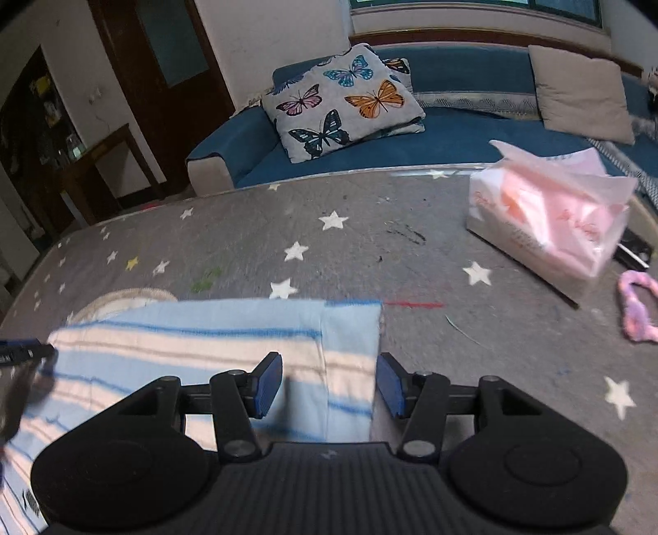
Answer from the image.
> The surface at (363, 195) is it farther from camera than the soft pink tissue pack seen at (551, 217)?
yes
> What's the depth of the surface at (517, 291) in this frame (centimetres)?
19.1 centimetres
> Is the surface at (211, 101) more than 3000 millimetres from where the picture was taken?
no
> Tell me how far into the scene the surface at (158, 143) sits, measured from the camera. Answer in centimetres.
195.2 centimetres
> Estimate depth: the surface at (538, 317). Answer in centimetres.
17.2 centimetres
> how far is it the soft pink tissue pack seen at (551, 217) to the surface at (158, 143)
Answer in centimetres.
255.9 centimetres
